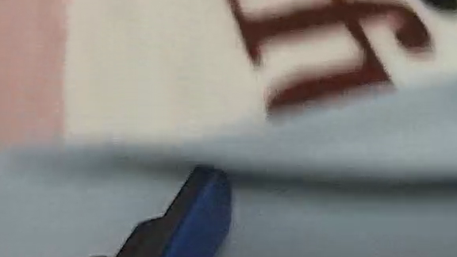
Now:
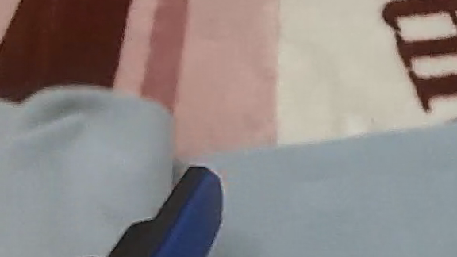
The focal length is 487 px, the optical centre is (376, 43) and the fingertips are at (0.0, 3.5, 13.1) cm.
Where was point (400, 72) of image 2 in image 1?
[221, 10]
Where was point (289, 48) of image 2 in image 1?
out of view
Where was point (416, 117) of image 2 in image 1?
[240, 73]
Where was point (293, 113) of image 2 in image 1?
[82, 84]
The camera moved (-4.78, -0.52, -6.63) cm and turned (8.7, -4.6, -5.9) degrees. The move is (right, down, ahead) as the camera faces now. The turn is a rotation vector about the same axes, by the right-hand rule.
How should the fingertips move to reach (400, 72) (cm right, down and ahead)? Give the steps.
Match in image 1: (221, 10)
Lens distortion: small
Without the rotation = (221, 10) rotated by (-8.7, 4.6, 5.9) degrees = (264, 70)
Disparity in x = 264 - 400 = -136 px
Pixels from centre = 264 - 376 = -112 px
Depth = (focal length * move right - pixels from centre * move ahead) / disparity = (487 * (-4.78) - (-112) * (-6.63)) / (-136) = (-2327.86 - 742.56) / (-136) = -3070.42 / (-136) = 22.6 cm
Right of the camera = (x - centre x) * depth / focal length = (400 - 376) * 22.6 / 487 = 1.1 cm
Down from the camera = (y - centre y) * depth / focal length = (72 - 43) * 22.6 / 487 = 1.3 cm
Offset = (right, down, depth) - fingertips = (1.1, 1.3, 22.6) - (0.0, 3.5, 13.1) = (1.1, -2.2, 9.5) cm
Is that point where the fingertips would close? no
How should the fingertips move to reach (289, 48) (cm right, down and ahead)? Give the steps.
Match in image 1: out of view, so can't triangulate
Estimated depth ~ 22.1 cm
Right of the camera = (x - centre x) * depth / focal length = (289 - 376) * 22.1 / 487 = -3.9 cm
Down from the camera = (y - centre y) * depth / focal length = (48 - 43) * 22.1 / 487 = 0.2 cm
Offset = (right, down, depth) - fingertips = (-3.9, 0.2, 22.1) - (0.0, 3.5, 13.1) = (-3.9, -3.3, 9.0) cm
Is that point where the fingertips would close? no
